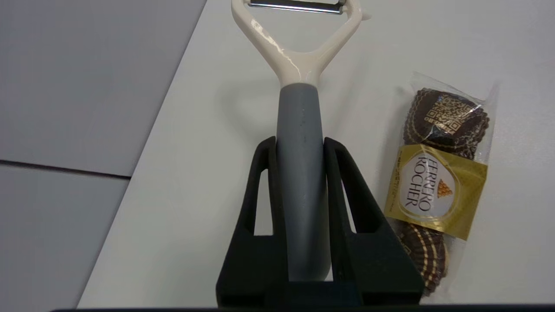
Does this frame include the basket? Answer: No.
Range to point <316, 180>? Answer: 11.4 centimetres or so.
